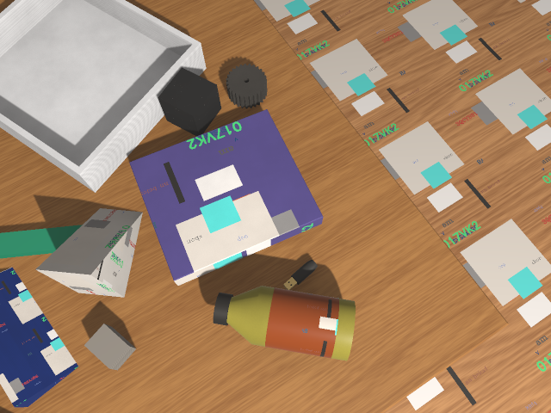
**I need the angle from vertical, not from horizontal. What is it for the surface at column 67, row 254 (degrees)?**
45°.

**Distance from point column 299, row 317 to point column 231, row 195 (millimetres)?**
155 millimeters.

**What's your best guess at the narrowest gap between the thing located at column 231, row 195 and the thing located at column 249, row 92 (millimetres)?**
22 millimeters.

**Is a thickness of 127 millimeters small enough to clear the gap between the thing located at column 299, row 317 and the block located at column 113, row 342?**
No.

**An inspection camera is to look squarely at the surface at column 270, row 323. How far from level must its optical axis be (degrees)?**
69°.

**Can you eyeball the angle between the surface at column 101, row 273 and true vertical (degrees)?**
0°.

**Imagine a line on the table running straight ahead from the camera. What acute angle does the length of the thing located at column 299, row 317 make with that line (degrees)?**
80°.

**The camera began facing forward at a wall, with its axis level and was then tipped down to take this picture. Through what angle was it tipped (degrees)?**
68°.

